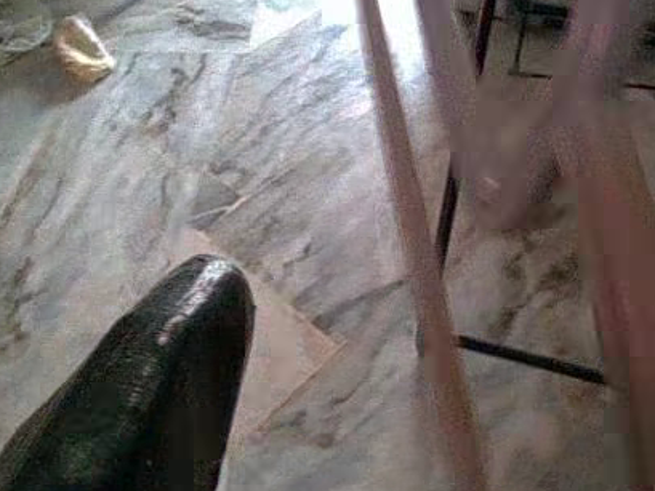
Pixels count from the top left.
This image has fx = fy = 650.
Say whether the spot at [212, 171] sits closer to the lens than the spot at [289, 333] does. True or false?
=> false
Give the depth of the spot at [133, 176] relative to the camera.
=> roughly 1056 millimeters
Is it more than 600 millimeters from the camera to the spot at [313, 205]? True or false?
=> true
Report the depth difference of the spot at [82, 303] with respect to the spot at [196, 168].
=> roughly -145 millimeters
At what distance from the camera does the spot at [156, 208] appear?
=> roughly 1013 millimeters
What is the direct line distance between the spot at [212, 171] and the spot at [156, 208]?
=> roughly 107 millimeters
